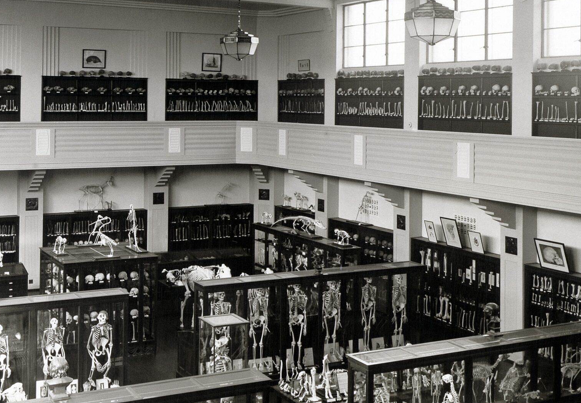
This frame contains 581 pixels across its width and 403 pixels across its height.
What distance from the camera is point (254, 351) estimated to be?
1182cm

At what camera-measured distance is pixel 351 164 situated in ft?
51.6

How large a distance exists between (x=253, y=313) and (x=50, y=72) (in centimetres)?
842

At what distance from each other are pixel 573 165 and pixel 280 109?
9214 millimetres

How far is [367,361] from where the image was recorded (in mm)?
8310

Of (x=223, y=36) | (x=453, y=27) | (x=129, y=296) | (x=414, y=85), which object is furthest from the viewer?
(x=223, y=36)

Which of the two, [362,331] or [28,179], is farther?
[28,179]

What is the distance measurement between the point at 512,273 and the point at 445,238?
1762 mm

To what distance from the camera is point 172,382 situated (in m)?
7.87

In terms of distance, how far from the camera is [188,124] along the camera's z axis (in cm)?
1805

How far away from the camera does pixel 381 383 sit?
8832 mm

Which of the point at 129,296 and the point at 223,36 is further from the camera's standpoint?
the point at 223,36

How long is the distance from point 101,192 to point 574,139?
10.5 m

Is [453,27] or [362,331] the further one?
[362,331]

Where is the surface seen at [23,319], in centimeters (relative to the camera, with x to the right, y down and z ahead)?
(-338, 150, 1035)

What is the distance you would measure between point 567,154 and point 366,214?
595cm

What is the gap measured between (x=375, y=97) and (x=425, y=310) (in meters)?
4.32

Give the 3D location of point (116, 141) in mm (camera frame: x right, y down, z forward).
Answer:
(-3659, -1254, 17261)

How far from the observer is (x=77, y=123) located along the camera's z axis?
16.8 m

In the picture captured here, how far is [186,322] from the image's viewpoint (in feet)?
50.5

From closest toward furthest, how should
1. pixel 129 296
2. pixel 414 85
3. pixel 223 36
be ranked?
pixel 129 296 < pixel 414 85 < pixel 223 36

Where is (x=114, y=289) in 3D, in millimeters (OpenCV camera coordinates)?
(-2316, 1161, 10778)

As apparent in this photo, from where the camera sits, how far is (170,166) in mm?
18159
